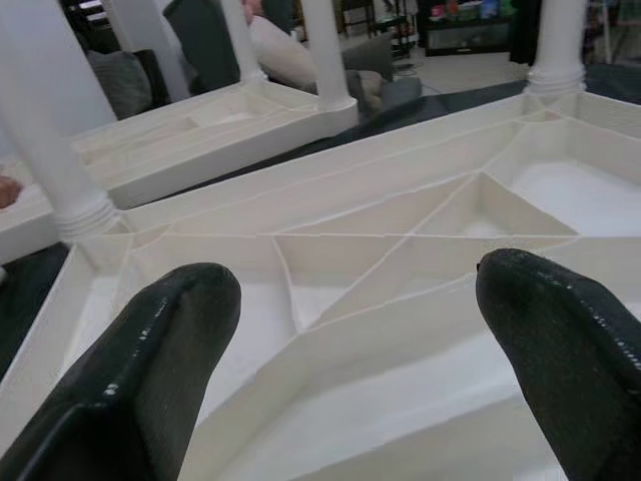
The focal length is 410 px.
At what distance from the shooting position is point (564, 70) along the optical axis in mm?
387

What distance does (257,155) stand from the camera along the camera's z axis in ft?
1.625

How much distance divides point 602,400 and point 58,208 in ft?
1.310

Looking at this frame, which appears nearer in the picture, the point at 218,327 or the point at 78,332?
the point at 218,327

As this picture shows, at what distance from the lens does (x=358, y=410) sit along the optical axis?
0.570 ft

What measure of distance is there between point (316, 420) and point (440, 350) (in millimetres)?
64

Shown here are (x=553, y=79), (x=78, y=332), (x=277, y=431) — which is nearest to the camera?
(x=277, y=431)

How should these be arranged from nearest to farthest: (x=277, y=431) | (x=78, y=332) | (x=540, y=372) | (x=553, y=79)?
(x=540, y=372) → (x=277, y=431) → (x=78, y=332) → (x=553, y=79)

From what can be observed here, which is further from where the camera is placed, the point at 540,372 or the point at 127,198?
the point at 127,198

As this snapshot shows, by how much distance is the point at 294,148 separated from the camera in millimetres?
514

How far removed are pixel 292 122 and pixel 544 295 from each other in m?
0.463

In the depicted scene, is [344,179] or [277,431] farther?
[344,179]

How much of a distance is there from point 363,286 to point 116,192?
324 mm

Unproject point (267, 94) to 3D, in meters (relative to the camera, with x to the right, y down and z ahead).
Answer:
(-0.112, -0.249, 0.720)

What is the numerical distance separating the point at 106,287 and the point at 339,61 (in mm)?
366

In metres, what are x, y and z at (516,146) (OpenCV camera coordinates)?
(0.147, -0.070, 0.323)

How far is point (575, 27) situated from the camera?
1.238ft

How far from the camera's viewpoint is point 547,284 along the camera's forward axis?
0.246 feet

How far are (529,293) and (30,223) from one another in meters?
0.459

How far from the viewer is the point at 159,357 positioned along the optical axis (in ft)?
0.207

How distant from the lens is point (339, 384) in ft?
0.615

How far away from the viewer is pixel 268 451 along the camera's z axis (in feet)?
0.548

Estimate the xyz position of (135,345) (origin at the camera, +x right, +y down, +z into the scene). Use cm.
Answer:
(-3.0, 1.7, 6.2)
